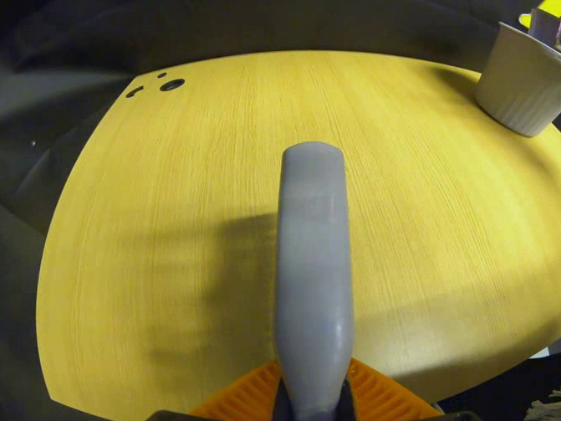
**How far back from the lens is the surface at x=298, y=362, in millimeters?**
91mm.

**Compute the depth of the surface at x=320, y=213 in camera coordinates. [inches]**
4.8in.

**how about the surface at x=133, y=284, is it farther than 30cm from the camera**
No.

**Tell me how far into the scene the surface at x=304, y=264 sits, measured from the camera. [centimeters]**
11.0cm.

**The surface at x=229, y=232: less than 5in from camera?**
No.

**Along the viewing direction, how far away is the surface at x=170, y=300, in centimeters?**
22.8cm.

